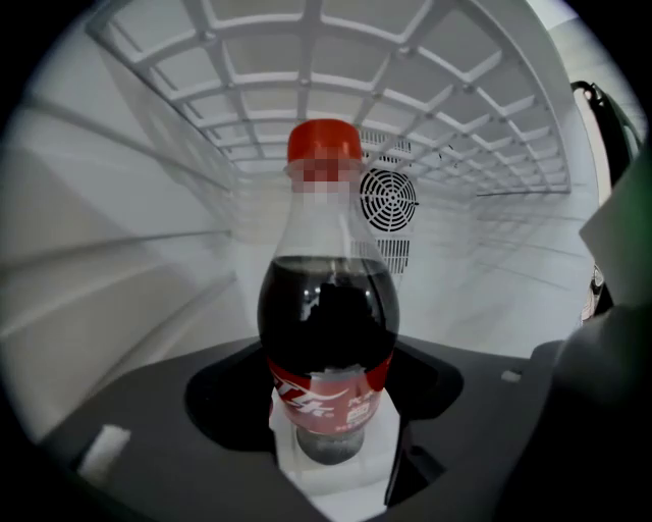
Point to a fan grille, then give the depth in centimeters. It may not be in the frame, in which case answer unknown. (387, 200), 16 centimetres
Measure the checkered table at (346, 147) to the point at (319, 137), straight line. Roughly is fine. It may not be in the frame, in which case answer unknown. unknown
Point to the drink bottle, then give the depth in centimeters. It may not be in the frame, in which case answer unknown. (326, 315), 8 centimetres
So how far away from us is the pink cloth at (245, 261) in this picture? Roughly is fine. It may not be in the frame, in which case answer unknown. unknown
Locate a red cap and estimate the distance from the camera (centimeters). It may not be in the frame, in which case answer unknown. (323, 140), 7 centimetres
